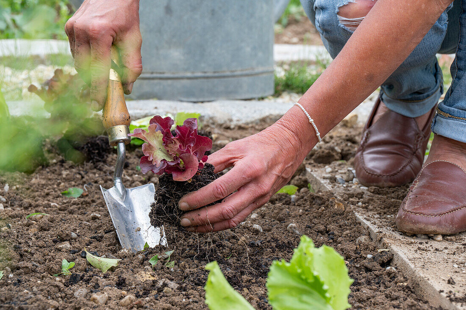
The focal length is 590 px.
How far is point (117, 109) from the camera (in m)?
0.797
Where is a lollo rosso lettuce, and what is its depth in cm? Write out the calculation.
Location: (172, 148)
Edge pixels: (128, 134), (206, 157)
Size in the image = √((206 − 128)² + (157 − 134)²) = 81 px
Actual size ≈ 9.7 cm
Distance from the camera = focal length × actual size / size in the image = 590 × 9.7 / 81 = 70.7 cm
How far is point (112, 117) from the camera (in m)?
0.797
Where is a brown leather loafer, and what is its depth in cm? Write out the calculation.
Location: (391, 150)
Edge pixels: (366, 185), (434, 107)
Size in the image = √((434 − 366)² + (185 − 107)²) = 103 px
Actual size ≈ 17.3 cm
Distance from the camera = focal length × actual size / size in the image = 590 × 17.3 / 103 = 99.1 cm
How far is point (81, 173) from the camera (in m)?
1.058
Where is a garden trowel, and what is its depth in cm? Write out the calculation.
Location: (118, 195)
Edge pixels: (112, 48), (138, 250)
Size in the image = √((138 − 112)² + (250 − 48)²) = 204 px
Actual size ≈ 28.0 cm
Distance from the camera = focal length × actual size / size in the image = 590 × 28.0 / 204 = 81.0 cm
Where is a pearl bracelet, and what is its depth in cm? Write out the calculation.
Location: (310, 121)
Edge pixels: (297, 102), (321, 141)
Size in the image = √((321 − 297)² + (141 − 102)²) = 46 px
Actual size ≈ 5.6 cm
Distance from the camera = focal length × actual size / size in the image = 590 × 5.6 / 46 = 71.8 cm
